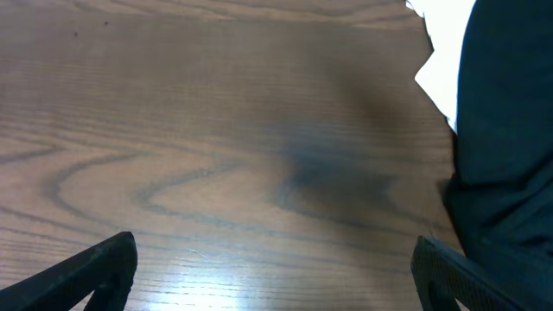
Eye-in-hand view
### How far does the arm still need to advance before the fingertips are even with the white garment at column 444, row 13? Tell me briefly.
Close to 28 cm.

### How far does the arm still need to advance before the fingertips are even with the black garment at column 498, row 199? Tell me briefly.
Close to 13 cm.

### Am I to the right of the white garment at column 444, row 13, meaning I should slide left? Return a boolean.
False

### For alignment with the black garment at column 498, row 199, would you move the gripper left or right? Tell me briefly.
I'd say right.

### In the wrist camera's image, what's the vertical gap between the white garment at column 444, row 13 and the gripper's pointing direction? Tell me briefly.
Should be 9 cm up.

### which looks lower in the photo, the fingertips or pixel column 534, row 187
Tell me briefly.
In the photo, the fingertips appear lower than pixel column 534, row 187.

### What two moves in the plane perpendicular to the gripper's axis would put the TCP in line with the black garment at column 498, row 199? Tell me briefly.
It's 19 cm right and 6 cm down.

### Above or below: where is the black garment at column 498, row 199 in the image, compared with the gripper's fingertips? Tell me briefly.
The black garment at column 498, row 199 appears above the gripper's fingertips in the image.

